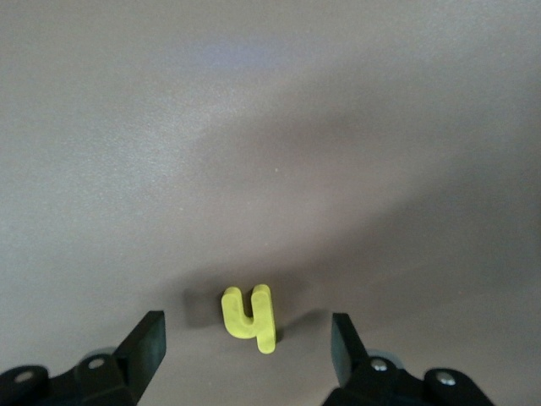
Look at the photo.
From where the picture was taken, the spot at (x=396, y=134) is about fourteen centimetres away.
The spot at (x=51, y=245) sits sixteen centimetres from the camera.
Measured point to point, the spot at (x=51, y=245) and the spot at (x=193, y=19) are thirteen centimetres apart.
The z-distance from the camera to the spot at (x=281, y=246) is sixteen centimetres.
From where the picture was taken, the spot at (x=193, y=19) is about fourteen centimetres away.
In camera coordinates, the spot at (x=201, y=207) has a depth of fifteen centimetres.
